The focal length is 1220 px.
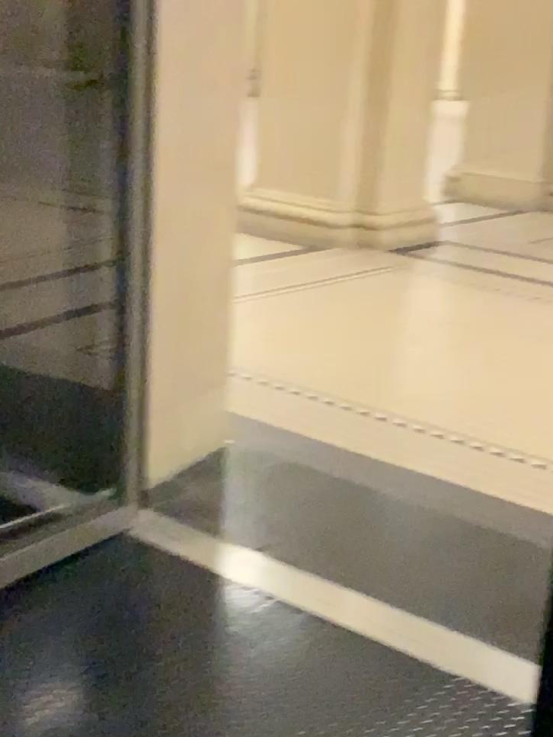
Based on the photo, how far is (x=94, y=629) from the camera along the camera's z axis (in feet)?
9.19

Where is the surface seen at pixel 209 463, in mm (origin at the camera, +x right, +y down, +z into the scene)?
(-211, 299, 3803)

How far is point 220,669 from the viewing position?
2656 mm

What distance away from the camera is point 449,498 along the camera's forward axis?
3.61m

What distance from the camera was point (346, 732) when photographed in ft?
7.99

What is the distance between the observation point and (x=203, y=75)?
3426mm

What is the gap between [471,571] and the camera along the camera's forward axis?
3143 millimetres

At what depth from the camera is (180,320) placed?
359 centimetres

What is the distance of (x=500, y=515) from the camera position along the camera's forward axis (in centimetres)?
350

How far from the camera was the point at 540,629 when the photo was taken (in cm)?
224

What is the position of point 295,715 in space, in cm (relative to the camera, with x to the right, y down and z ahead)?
(4, 72, 249)

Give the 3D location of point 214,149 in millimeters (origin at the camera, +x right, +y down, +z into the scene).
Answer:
(-175, -624, 3533)
